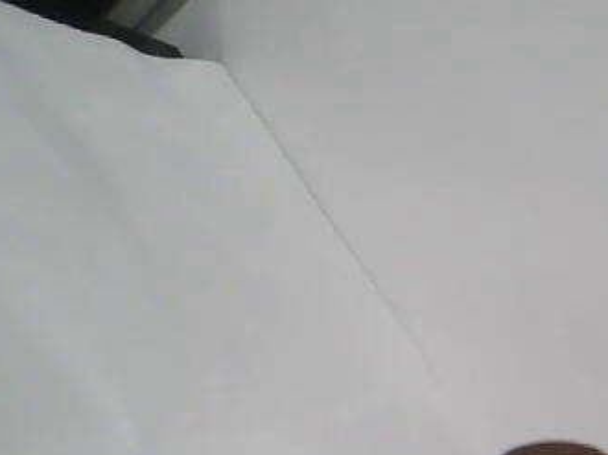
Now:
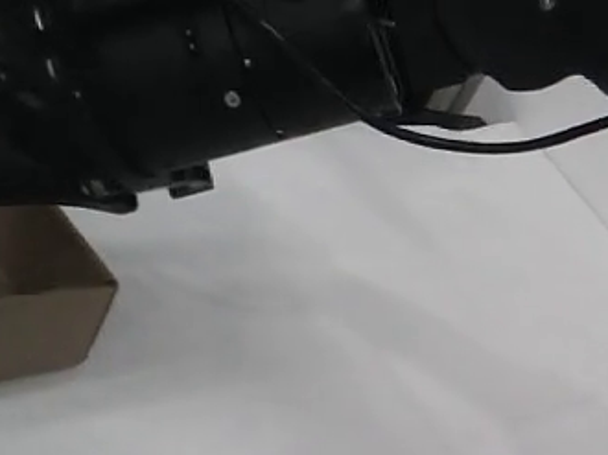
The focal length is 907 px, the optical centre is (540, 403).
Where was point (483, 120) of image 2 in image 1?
[182, 49]
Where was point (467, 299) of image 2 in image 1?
[152, 263]
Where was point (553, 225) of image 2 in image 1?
[261, 192]
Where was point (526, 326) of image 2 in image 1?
[224, 309]
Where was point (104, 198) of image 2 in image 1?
moved
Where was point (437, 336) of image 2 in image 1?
[109, 305]
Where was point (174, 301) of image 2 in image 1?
out of view
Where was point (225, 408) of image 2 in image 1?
out of view
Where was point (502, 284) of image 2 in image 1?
[197, 252]
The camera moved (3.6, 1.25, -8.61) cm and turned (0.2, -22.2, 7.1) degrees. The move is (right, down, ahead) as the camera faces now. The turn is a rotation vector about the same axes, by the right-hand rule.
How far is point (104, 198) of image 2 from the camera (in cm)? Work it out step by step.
Match in image 1: it moved, so can't triangulate
Depth by eye ≈ 30.4 cm
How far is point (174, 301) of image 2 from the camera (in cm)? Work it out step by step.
Match in image 1: out of view, so can't triangulate
Depth by eye ≈ 46.3 cm
